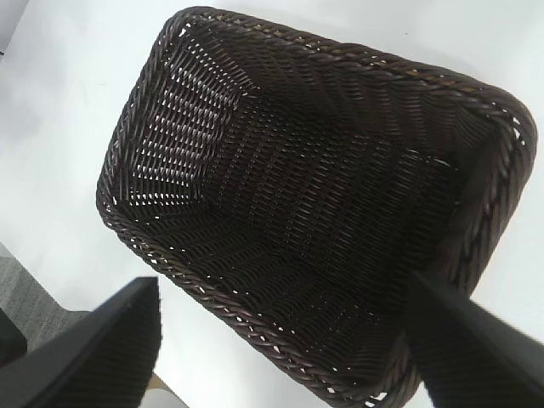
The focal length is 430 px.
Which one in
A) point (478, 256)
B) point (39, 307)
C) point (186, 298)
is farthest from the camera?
point (39, 307)

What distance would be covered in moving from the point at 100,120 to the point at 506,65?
43.4 cm

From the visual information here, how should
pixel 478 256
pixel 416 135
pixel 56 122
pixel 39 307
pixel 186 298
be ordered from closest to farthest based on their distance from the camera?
pixel 478 256
pixel 416 135
pixel 186 298
pixel 56 122
pixel 39 307

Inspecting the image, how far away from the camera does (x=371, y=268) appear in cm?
33.2

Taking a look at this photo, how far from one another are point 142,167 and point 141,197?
0.026 meters

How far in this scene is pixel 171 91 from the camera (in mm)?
374

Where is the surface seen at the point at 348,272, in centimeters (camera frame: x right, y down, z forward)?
(5.7, 6.0, 33.8)

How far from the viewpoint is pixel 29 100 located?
604 millimetres

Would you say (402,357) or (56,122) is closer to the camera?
(402,357)

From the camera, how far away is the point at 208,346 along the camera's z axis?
39.4 cm

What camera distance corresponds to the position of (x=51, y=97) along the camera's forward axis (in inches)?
23.00

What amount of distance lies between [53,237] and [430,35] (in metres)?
0.459

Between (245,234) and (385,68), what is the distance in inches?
7.50

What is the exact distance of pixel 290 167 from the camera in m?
0.382

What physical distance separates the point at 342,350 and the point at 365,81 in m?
0.167

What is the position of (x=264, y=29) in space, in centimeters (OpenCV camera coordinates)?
(-0.7, -11.6, 30.8)

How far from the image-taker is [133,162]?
1.219 feet

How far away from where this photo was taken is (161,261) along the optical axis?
315 millimetres

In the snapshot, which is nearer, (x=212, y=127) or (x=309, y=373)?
(x=309, y=373)

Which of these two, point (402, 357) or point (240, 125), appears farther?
point (240, 125)

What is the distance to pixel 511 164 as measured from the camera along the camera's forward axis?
21.3cm

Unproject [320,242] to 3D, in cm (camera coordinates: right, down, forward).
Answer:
(3.7, 3.9, 35.4)

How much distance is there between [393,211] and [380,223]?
0.044 ft
